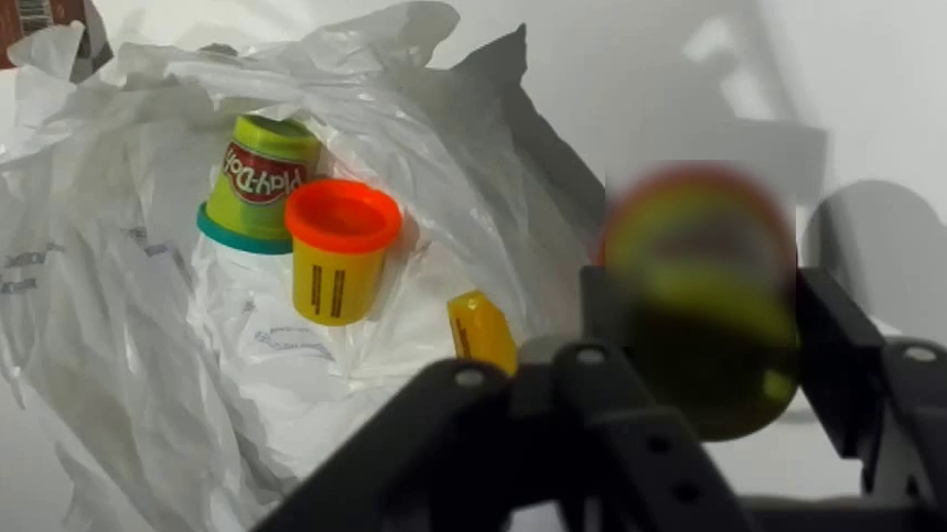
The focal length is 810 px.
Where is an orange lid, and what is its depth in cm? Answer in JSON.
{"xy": [340, 213], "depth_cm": 36.9}
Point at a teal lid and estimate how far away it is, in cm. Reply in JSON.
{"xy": [246, 243], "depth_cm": 36.8}
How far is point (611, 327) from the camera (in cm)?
14.0
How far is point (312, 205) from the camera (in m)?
0.367
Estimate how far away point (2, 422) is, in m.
0.567
